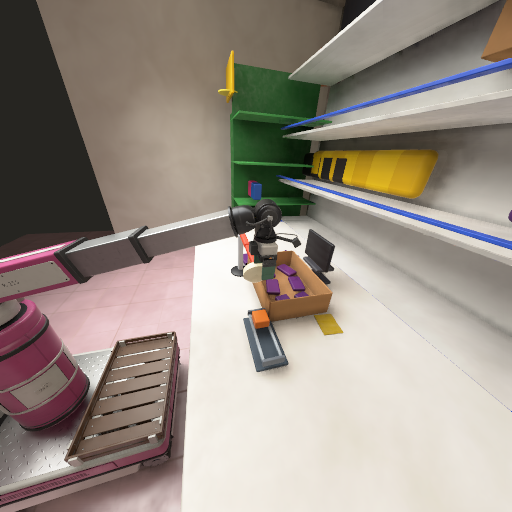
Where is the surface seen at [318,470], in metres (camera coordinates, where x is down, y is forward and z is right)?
(0.468, 0.403, 0.136)

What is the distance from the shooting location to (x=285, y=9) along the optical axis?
2011 millimetres

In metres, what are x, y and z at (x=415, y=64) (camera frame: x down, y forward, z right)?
(-1.202, 1.161, 1.001)

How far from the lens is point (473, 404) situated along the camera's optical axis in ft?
1.738

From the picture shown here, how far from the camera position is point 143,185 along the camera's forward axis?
2448mm

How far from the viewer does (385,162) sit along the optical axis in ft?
3.968

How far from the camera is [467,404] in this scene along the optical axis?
52.9cm

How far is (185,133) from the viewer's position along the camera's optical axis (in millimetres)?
2300

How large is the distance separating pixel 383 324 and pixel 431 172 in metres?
0.904

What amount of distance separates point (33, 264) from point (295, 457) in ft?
2.637

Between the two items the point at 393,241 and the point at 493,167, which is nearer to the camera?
the point at 493,167

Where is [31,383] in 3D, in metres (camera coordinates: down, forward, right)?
(0.464, 0.673, -0.817)

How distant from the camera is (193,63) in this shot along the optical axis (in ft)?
6.656

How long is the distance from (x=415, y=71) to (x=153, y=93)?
241.4cm

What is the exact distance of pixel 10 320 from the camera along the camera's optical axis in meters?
0.623

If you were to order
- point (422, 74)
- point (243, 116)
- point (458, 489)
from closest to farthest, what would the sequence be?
point (458, 489) → point (422, 74) → point (243, 116)

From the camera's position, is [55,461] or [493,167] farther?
[493,167]

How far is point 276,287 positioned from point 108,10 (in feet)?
9.734

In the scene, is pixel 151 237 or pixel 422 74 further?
pixel 422 74

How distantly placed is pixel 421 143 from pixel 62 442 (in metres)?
2.384

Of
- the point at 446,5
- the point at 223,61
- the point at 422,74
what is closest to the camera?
the point at 446,5

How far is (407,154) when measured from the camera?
1.081 metres

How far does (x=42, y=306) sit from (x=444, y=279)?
3.171m
